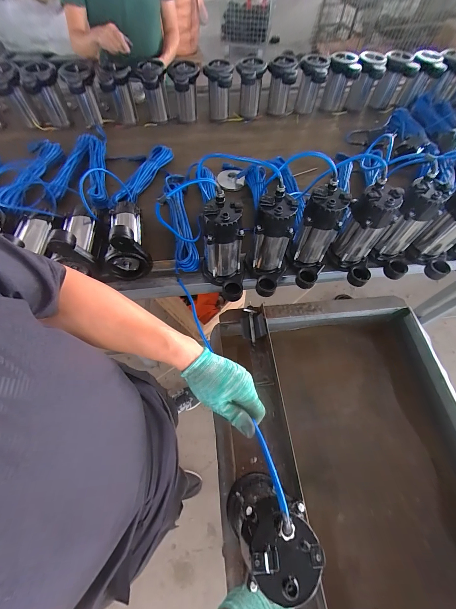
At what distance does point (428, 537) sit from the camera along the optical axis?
586mm

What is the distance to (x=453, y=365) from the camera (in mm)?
1529

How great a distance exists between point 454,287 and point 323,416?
1017 mm

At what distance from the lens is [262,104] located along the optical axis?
122.5 centimetres

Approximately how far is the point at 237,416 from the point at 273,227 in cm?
41.4

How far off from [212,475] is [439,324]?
1615mm

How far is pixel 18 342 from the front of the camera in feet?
0.697

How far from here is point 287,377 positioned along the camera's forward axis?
2.587ft

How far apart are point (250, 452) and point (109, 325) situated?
0.488 m

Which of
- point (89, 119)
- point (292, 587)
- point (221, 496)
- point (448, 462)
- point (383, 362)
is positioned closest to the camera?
point (292, 587)

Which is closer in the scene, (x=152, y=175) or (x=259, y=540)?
(x=259, y=540)

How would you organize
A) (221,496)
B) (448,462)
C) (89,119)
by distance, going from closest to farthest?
(221,496), (448,462), (89,119)

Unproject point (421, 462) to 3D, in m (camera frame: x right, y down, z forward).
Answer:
(0.483, 0.394, 0.632)

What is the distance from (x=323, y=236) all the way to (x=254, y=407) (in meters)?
0.498

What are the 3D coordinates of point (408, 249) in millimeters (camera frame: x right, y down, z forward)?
(545, -166, 765)

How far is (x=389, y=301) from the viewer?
0.726m

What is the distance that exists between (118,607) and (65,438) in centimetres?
131.2

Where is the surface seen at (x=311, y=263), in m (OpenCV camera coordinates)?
(0.245, -0.119, 0.742)

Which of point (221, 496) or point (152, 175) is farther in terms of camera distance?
point (152, 175)

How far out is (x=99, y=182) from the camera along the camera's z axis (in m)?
0.882

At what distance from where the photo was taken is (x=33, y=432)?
0.669 feet

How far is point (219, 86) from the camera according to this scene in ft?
3.472

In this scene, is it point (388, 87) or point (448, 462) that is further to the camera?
point (388, 87)
